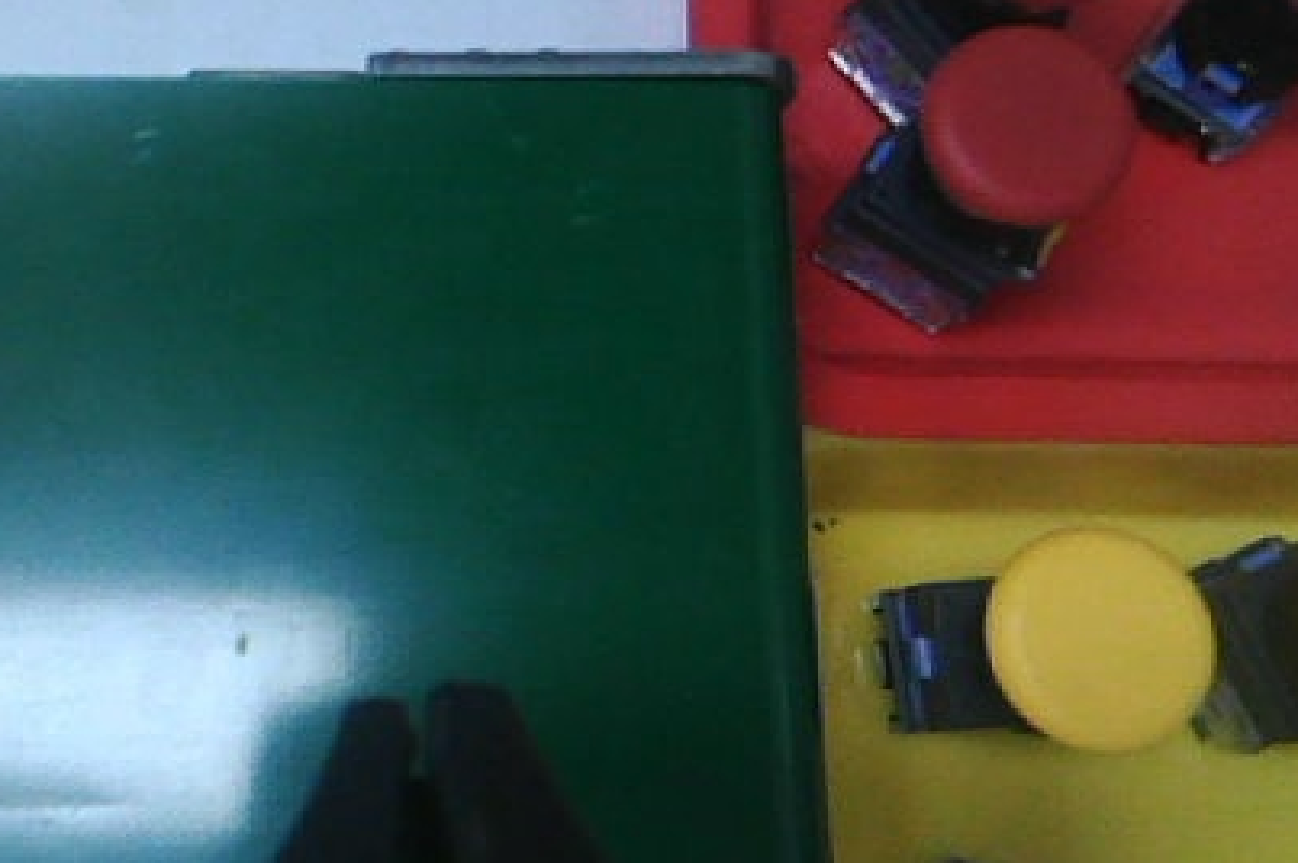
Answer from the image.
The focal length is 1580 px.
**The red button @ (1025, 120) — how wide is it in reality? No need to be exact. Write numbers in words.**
Thirty-seven millimetres

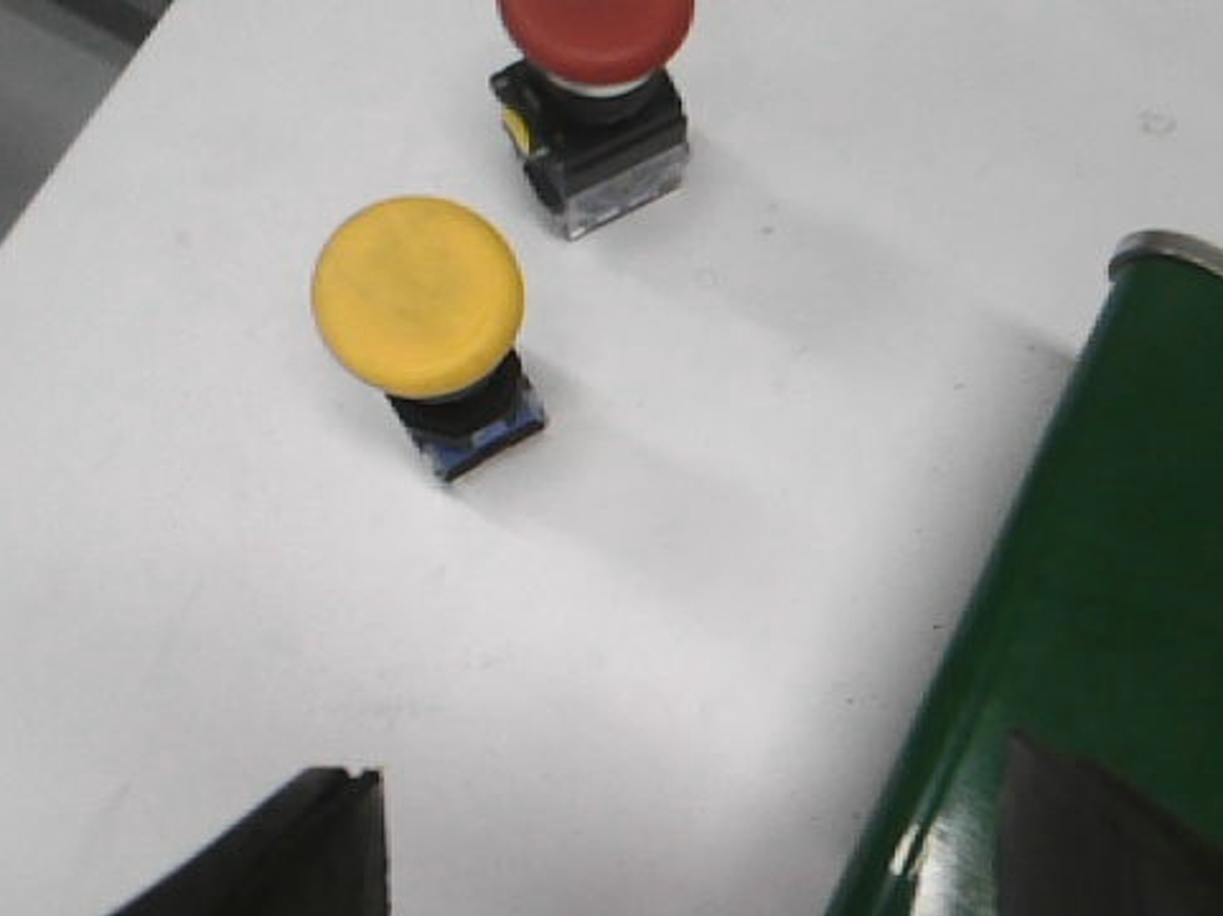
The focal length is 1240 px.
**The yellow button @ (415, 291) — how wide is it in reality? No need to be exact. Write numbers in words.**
Thirty-eight millimetres

